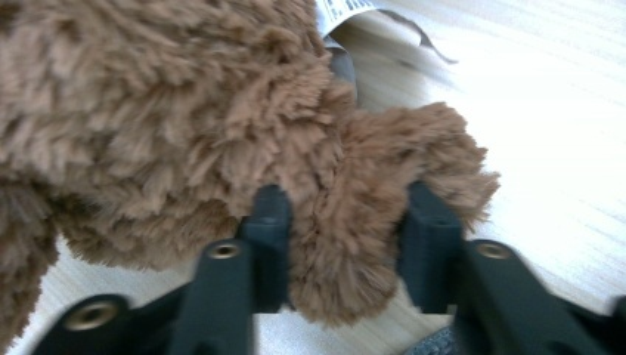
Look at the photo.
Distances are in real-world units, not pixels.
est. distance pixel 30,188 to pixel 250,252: 63 millimeters.
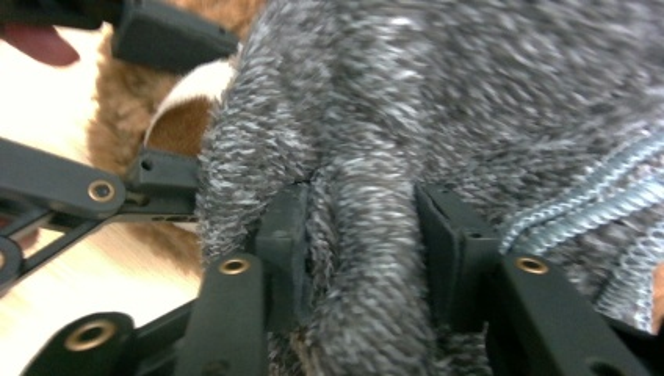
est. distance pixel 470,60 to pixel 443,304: 61 millimeters.
